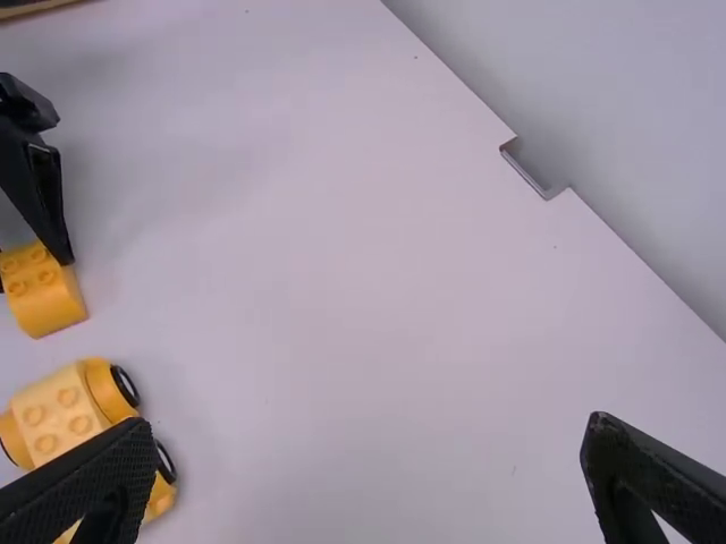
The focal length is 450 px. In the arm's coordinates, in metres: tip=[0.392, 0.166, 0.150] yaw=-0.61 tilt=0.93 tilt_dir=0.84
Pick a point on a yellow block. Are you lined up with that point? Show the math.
Yellow block: at (41, 288)
Where the gripper would land if lowered vertically: (317, 479)
Gap right in the picture ≈ -0.170 m
Gap up in the picture ≈ 0.102 m
Picture right, in the arm's axes = (cos(yaw), sin(yaw)) = (cos(-0.61), sin(-0.61)) = (0.820, -0.573)
Picture up, in the arm's axes = (-sin(yaw), cos(yaw)) = (0.573, 0.820)
Move = gap right · picture right + gap up · picture up = -0.170 · (0.820, -0.573) + 0.102 · (0.573, 0.820) = (-0.081, 0.181) m
New position = tip + move = (0.392, 0.166) + (-0.081, 0.181) = (0.311, 0.347) m
Length of the move = √((-0.081)² + 0.181²) = 0.198 m
Lined up (within 0.02 m)? 0.198 ≥ 0.02, so no
